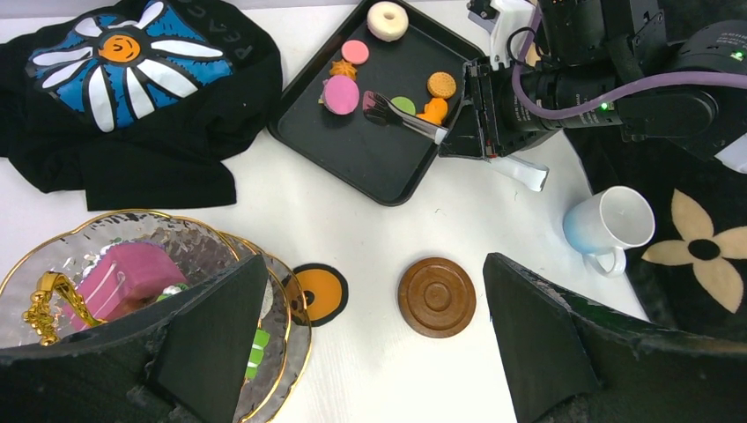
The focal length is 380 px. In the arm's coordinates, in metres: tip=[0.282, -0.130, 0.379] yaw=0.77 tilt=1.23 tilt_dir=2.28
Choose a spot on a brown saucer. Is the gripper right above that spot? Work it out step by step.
Brown saucer: at (435, 297)
Spot straight below the gripper: (329, 322)
Error right in the image ≈ 0.142 m
Error up in the image ≈ 0.033 m
Image right, in the arm's axes = (cos(yaw), sin(yaw)) = (cos(0.77), sin(0.77)) = (0.718, 0.696)
Image up, in the arm's axes = (-sin(yaw), cos(yaw)) = (-0.696, 0.718)
Move = error right × image right + error up × image up = 0.142 × (0.718, 0.696) + 0.033 × (-0.696, 0.718) = (0.079, 0.123) m
Goal = tip + move = (0.282, -0.130) + (0.079, 0.123) = (0.361, -0.007) m
Distance to move = √(0.079² + 0.123²) = 0.146 m
Lined up (within 0.02 m)? 0.146 ≥ 0.02, so no
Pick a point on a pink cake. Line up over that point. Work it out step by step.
Pink cake: at (123, 278)
Spot straight below the gripper: (329, 322)
Error right in the image ≈ -0.131 m
Error up in the image ≈ 0.007 m
Image right, in the arm's axes = (cos(yaw), sin(yaw)) = (cos(0.77), sin(0.77)) = (0.718, 0.696)
Image up, in the arm's axes = (-sin(yaw), cos(yaw)) = (-0.696, 0.718)
Move = error right × image right + error up × image up = -0.131 × (0.718, 0.696) + 0.007 × (-0.696, 0.718) = (-0.099, -0.086) m
Goal = tip + move = (0.282, -0.130) + (-0.099, -0.086) = (0.183, -0.216) m
Distance to move = √((-0.099)² + (-0.086)²) = 0.131 m
Lined up before moving (within 0.02 m)? 0.131 ≥ 0.02, so no
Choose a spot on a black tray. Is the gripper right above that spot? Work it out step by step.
Black tray: at (351, 167)
Spot straight below the gripper: (329, 322)
Error right in the image ≈ 0.025 m
Error up in the image ≈ 0.221 m
Image right, in the arm's axes = (cos(yaw), sin(yaw)) = (cos(0.77), sin(0.77)) = (0.718, 0.696)
Image up, in the arm's axes = (-sin(yaw), cos(yaw)) = (-0.696, 0.718)
Move = error right × image right + error up × image up = 0.025 × (0.718, 0.696) + 0.221 × (-0.696, 0.718) = (-0.136, 0.176) m
Goal = tip + move = (0.282, -0.130) + (-0.136, 0.176) = (0.146, 0.046) m
Distance to move = √((-0.136)² + 0.176²) = 0.222 m
Lined up (within 0.02 m)? 0.222 ≥ 0.02, so no
